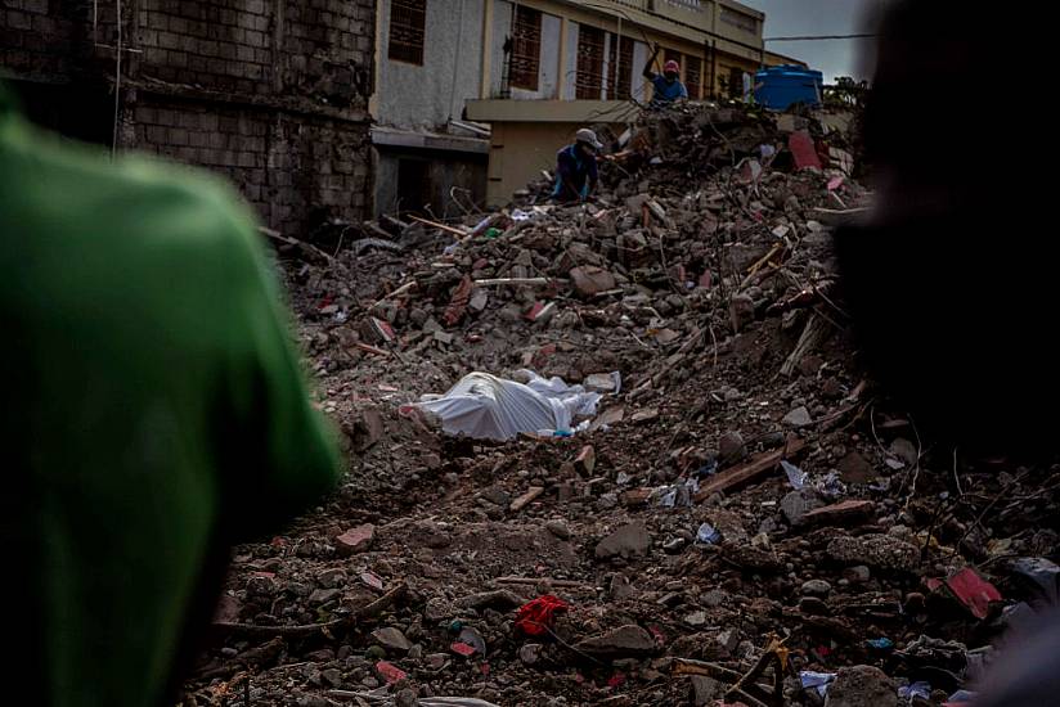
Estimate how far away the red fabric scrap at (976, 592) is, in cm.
497.7
